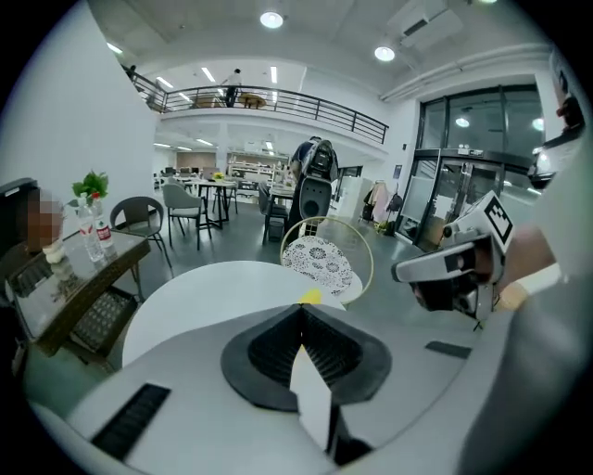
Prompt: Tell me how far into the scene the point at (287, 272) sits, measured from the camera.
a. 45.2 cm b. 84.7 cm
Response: a

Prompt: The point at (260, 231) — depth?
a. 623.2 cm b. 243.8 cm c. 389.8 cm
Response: b

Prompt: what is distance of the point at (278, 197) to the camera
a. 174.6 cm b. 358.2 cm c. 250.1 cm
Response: a

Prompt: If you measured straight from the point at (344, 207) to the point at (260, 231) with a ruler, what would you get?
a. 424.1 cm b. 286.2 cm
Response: a

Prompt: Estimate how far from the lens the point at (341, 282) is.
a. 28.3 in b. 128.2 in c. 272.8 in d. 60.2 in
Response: a

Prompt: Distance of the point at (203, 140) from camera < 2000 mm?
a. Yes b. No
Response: b

